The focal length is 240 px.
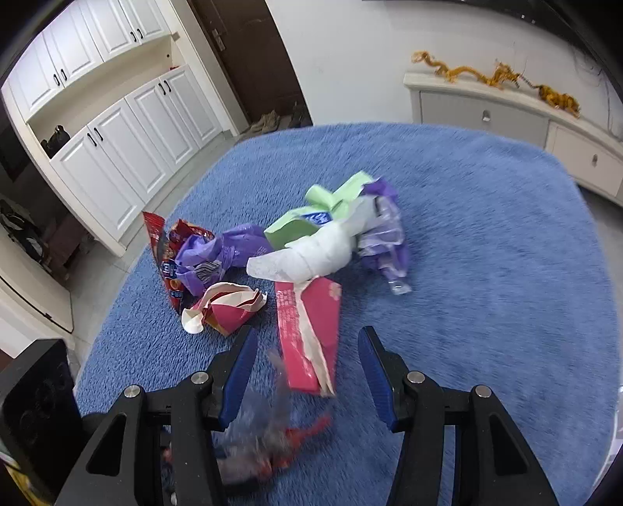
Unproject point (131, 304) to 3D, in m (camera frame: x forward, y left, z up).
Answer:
(0.245, 0.225, -0.042)

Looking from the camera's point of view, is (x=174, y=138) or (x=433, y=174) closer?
(x=433, y=174)

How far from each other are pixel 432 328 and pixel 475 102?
0.959 meters

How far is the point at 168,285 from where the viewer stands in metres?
0.191

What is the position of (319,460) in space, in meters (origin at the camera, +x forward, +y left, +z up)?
(0.106, -0.007, -0.108)

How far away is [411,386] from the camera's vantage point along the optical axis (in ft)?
0.229

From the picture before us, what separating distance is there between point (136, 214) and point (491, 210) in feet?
6.406

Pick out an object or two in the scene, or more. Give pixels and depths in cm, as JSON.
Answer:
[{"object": "flattened pink carton", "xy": [308, 335], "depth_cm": 12.4}]

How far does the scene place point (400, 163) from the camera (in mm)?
229

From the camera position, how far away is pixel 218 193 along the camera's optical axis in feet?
1.037

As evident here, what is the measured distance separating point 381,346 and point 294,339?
50 mm

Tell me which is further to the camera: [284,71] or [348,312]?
[284,71]

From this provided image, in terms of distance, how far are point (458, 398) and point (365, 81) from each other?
1.340m

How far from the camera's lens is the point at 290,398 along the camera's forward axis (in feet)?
0.438

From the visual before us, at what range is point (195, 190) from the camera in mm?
358

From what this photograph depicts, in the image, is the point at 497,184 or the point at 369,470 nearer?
the point at 369,470

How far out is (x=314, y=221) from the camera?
0.165 m

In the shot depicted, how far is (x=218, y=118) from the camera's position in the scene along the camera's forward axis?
6.076 ft
